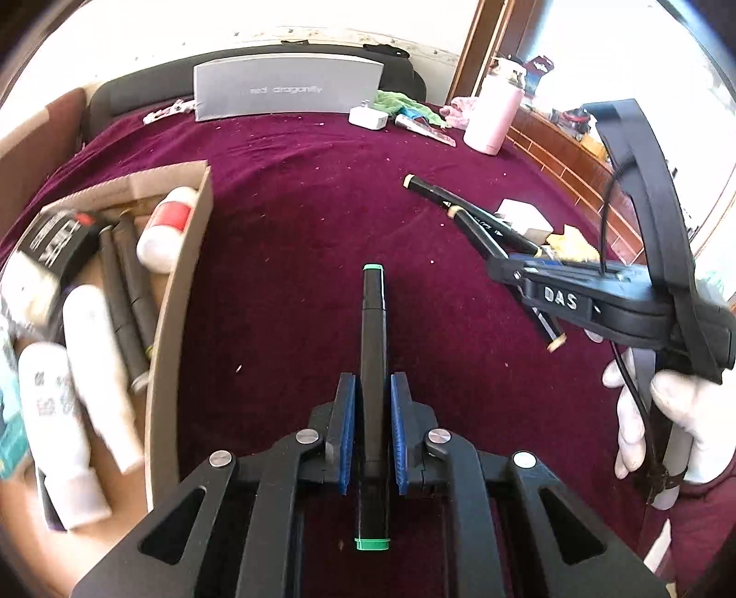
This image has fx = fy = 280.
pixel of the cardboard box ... (177, 295)
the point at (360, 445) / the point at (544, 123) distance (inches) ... 47.0
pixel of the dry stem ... not in frame
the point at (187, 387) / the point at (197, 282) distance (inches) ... 2.6
